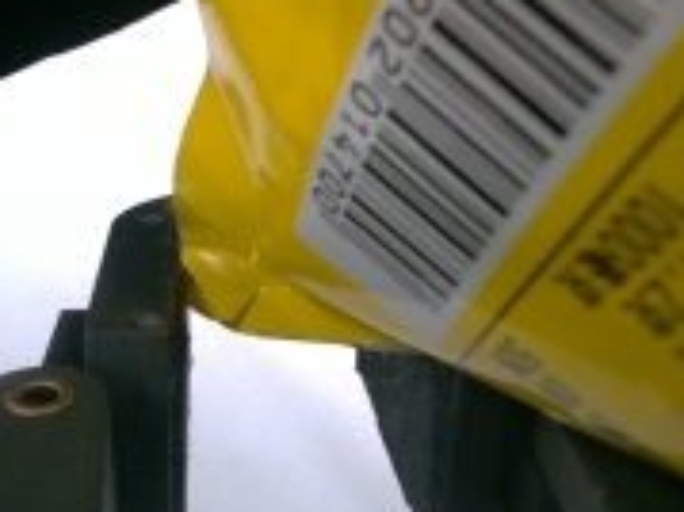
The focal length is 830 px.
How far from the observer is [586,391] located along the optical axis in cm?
6.6

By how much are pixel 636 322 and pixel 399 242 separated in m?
0.018

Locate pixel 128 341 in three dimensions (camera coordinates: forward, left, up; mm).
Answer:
(77, 20, -8)

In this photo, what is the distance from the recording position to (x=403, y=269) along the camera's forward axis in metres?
0.069

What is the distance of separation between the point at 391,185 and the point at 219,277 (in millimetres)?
28

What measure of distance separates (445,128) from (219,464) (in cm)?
19.4

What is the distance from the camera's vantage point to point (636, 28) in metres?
0.048

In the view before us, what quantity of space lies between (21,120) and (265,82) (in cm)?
30.5

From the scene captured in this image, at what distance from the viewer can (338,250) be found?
7.2cm

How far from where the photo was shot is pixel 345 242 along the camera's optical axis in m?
0.071

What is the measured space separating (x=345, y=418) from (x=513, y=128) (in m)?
0.197

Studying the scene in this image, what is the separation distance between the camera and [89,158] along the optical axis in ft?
1.060

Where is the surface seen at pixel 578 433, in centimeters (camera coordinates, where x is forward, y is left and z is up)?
(7.2, -1.9, -1.4)

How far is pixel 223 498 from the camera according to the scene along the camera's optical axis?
22.9cm

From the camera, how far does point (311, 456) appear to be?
23.7 centimetres

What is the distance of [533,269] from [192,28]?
1.136 feet

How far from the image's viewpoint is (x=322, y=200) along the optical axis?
0.070 metres

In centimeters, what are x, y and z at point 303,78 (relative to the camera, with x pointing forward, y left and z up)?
(6.6, 0.3, 1.4)
